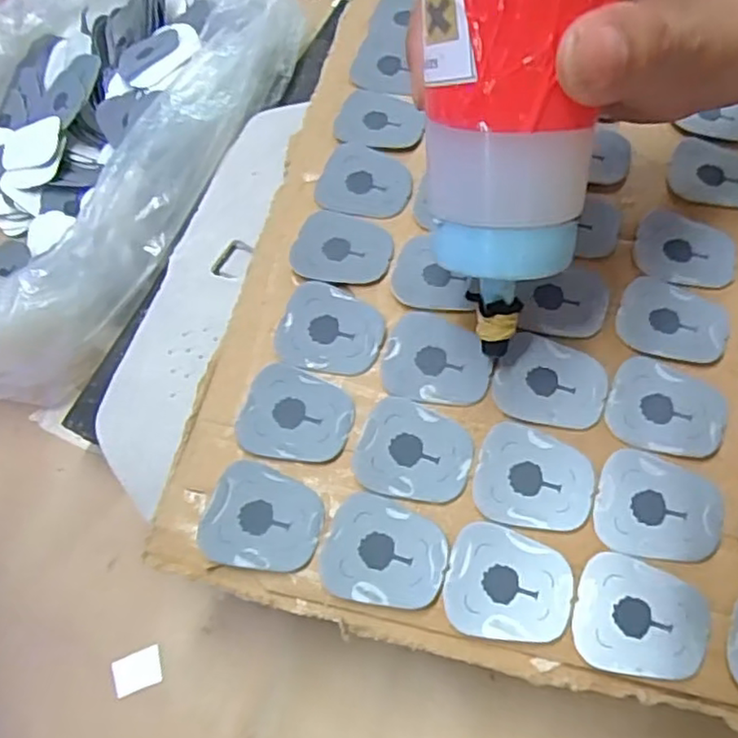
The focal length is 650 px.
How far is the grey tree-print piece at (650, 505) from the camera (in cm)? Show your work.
Edges: (593, 507), (724, 507)
Actual size: about 4.3 cm
Size in pixels = 724 - 593 = 131 px
Distance = focal length * actual size / size in pixels = 650 * 4.3 / 131 = 21.3 cm
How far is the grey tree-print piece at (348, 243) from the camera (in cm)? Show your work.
Edges: (290, 250), (393, 250)
Actual size: about 4.1 cm
Size in pixels = 393 - 290 = 103 px
Distance = focal length * actual size / size in pixels = 650 * 4.1 / 103 = 25.9 cm
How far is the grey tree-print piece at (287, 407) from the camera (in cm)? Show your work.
Edges: (246, 399), (346, 440)
Actual size: about 3.8 cm
Size in pixels = sqrt((346 - 246)^2 + (440 - 399)^2) = 108 px
Distance = focal length * actual size / size in pixels = 650 * 3.8 / 108 = 22.9 cm
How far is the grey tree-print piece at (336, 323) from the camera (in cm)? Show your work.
Edges: (284, 313), (379, 354)
Actual size: about 3.8 cm
Size in pixels = sqrt((379 - 284)^2 + (354 - 313)^2) = 103 px
Distance = focal length * actual size / size in pixels = 650 * 3.8 / 103 = 24.0 cm
